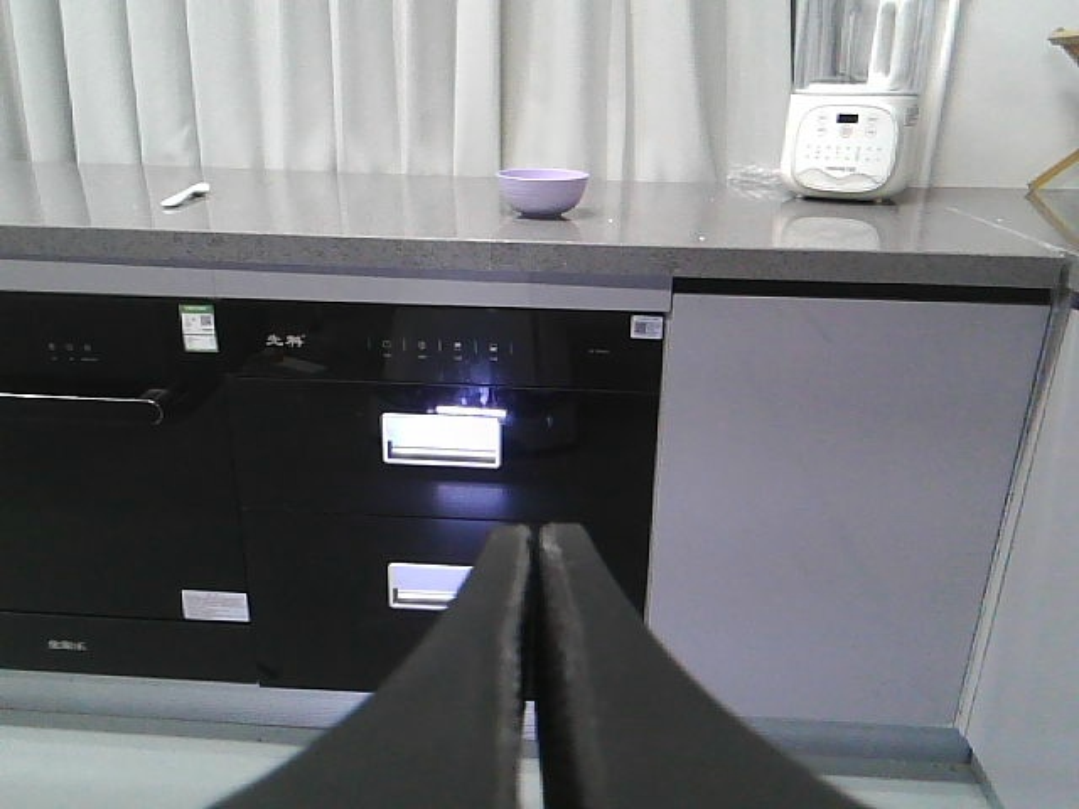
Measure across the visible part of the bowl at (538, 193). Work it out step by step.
True size ≈ 11.2 cm
Opposite edges: (501, 193), (582, 193)
Apparent size = 582 - 501 = 81 px
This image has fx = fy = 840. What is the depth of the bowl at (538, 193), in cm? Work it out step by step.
Distance from the camera = focal length · true size / apparent size = 840 · 11.2 / 81 = 116.1 cm
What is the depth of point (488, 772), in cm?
6.2
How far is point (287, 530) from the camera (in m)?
1.208
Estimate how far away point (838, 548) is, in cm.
115.3
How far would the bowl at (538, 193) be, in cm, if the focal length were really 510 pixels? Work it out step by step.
Distance from the camera = focal length · true size / apparent size = 510 · 11.2 / 81 = 70.5 cm
